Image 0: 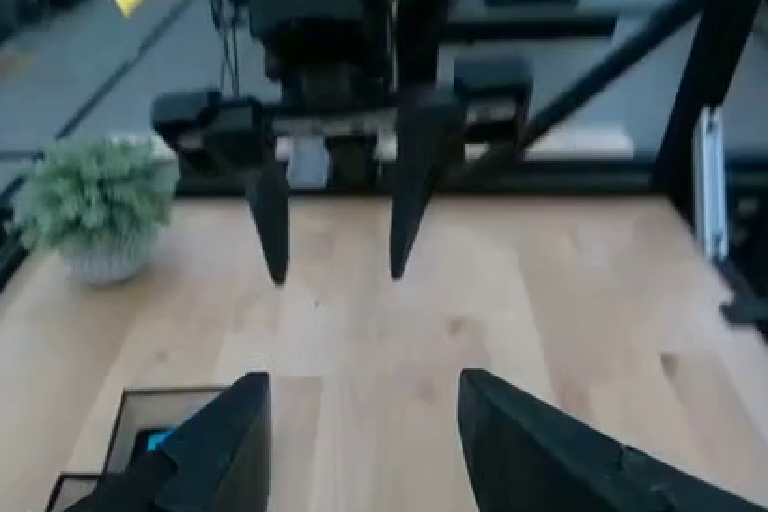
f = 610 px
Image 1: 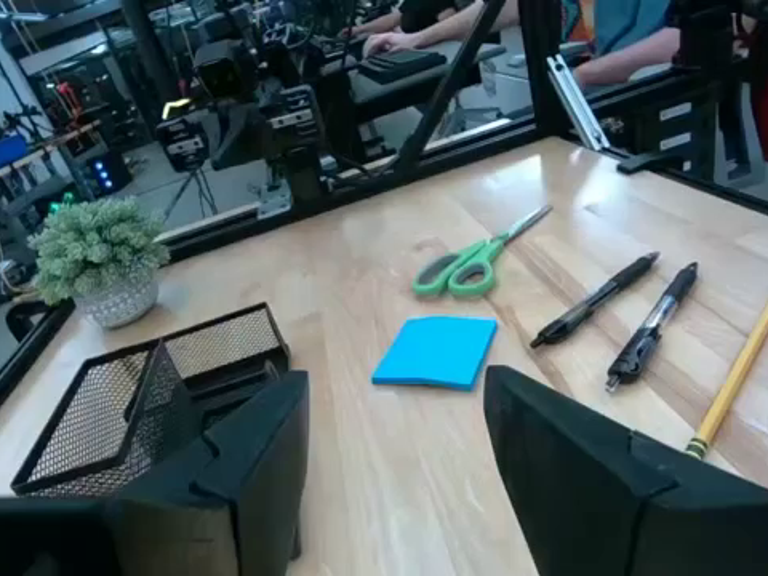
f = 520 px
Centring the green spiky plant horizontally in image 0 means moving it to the right.
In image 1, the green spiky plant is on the left.
